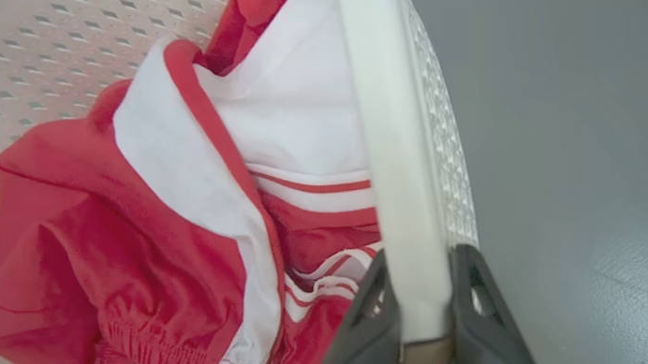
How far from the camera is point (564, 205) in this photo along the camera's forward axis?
8.14 inches

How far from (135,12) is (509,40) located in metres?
0.188

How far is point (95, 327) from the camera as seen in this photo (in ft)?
0.792

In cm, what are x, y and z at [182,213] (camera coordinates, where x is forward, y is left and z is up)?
(21.8, 6.1, -1.5)

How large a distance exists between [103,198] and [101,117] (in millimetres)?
38

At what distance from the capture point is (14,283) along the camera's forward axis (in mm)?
228

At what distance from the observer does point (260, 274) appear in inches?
8.44

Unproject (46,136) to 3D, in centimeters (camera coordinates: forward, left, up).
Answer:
(24.2, 12.9, 2.1)

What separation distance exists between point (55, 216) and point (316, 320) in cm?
12.7

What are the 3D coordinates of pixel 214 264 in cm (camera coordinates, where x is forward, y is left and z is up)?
(22.3, 4.9, -3.9)

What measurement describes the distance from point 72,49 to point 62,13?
0.078ft

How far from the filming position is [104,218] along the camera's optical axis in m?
0.235

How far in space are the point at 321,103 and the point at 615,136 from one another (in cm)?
13.7

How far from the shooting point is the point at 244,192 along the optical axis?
0.680ft

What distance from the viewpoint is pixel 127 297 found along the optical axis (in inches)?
8.50

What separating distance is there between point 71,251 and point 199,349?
0.071 m

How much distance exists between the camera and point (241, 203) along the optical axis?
0.208 metres

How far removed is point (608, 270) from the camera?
195 millimetres
